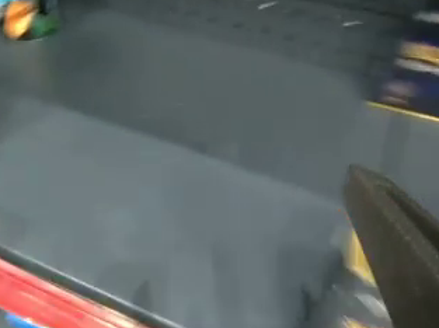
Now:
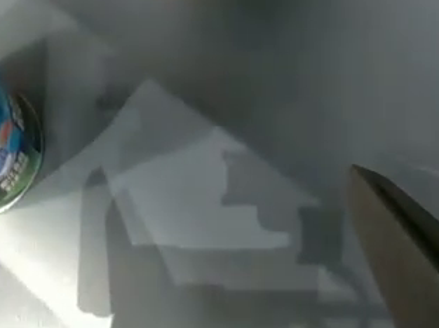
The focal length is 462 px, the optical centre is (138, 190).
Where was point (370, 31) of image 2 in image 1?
[132, 42]
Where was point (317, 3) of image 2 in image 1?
[103, 36]
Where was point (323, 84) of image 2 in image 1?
[112, 67]
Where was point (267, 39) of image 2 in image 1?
[80, 55]
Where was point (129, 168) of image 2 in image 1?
[15, 123]
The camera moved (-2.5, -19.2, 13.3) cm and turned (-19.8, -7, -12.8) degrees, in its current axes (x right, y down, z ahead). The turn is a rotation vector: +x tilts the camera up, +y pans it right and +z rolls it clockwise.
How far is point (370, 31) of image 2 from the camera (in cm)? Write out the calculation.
In image 1: (132, 42)
Lens distortion: small
Without the rotation = (132, 42) rotated by (19.8, 7, 12.8) degrees = (254, -157)
Disparity in y = -157 - 31 = -188 px
Pixels from centre = -157 - 190 = -347 px
Depth = (focal length · move down - pixels from centre · move ahead) / disparity = (462 · (-19.2) - (-347) · 13.3) / (-188) = (-8870.4 - (-4615.1)) / (-188) = -4255.3 / (-188) = 22.6 cm
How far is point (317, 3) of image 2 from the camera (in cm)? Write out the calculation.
In image 1: (103, 36)
Lens distortion: small
Without the rotation = (103, 36) rotated by (19.8, 7, 12.8) degrees = (221, -172)
Disparity in y = -172 - 3 = -175 px
Pixels from centre = -172 - 190 = -362 px
Depth = (focal length · move down - pixels from centre · move ahead) / disparity = (462 · (-19.2) - (-362) · 13.3) / (-175) = (-8870.4 - (-4814.6)) / (-175) = -4055.8 / (-175) = 23.2 cm
